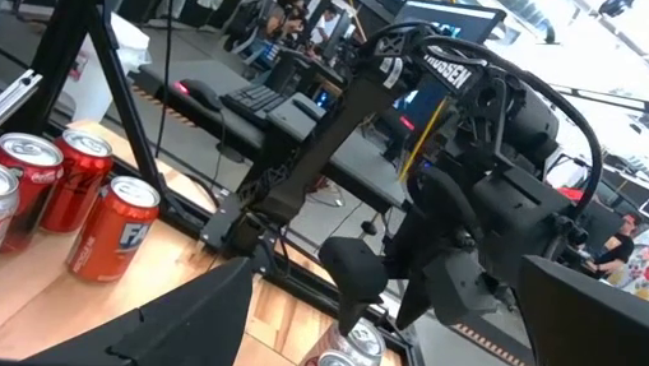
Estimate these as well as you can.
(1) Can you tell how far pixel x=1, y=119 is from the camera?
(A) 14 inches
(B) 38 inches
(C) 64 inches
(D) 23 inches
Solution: D
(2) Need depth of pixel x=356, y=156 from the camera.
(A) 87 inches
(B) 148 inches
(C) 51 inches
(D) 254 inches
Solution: C
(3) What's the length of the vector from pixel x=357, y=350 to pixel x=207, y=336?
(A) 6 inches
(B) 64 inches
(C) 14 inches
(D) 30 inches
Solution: C
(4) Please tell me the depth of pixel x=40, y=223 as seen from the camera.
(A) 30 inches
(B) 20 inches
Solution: B
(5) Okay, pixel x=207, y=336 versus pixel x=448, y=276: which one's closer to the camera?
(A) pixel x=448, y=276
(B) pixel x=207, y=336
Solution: B
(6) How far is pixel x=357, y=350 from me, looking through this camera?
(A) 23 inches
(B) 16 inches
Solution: B
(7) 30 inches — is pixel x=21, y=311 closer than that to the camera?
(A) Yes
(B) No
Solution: A
